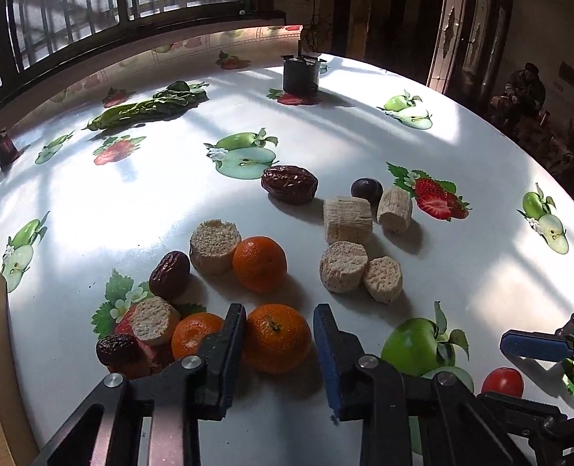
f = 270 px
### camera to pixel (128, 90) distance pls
42.9 cm

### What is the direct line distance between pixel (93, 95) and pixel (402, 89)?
61.4 cm

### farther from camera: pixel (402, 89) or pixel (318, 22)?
Pixel (318, 22)

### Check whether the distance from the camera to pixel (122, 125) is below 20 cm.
No

